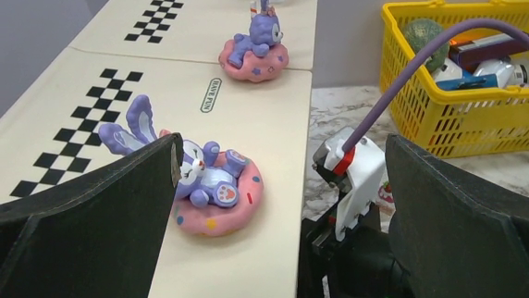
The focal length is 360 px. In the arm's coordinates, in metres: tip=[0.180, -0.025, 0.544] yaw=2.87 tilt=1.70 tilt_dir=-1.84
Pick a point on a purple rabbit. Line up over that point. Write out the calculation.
Purple rabbit: at (265, 34)
Going straight down, the gripper lands at: (278, 254)
Offset right in the image ≈ -0.018 m
Offset up in the image ≈ 0.168 m
Image right, in the arm's axes = (cos(yaw), sin(yaw)) = (cos(2.87), sin(2.87)) = (-0.963, 0.268)
Image up, in the arm's axes = (-sin(yaw), cos(yaw)) = (-0.268, -0.963)
Move = offset right × image right + offset up × image up = -0.018 × (-0.963, 0.268) + 0.168 × (-0.268, -0.963) = (-0.028, -0.167) m
New position = tip + move = (0.180, -0.025) + (-0.028, -0.167) = (0.152, -0.192) m
Length of the move = √((-0.028)² + (-0.167)²) = 0.169 m
Already lined up (within 0.02 m)? 0.169 ≥ 0.02, so no
